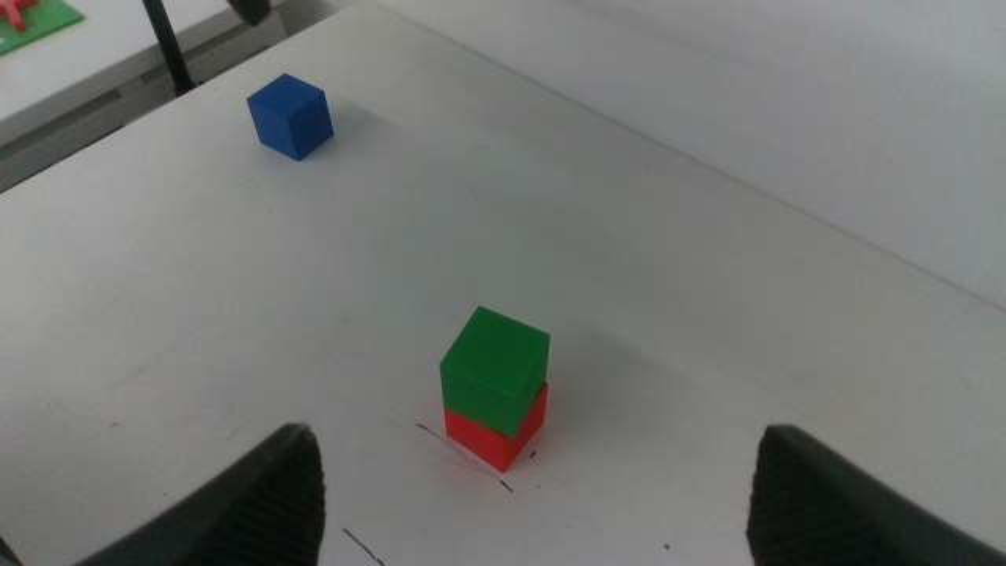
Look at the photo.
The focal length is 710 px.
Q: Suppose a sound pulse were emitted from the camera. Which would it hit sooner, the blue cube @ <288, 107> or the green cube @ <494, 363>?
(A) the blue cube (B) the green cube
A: (B)
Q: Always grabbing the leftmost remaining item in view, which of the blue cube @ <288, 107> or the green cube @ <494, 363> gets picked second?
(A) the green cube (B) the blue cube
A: (A)
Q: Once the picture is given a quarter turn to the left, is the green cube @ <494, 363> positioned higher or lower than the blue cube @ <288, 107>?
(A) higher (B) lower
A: (A)
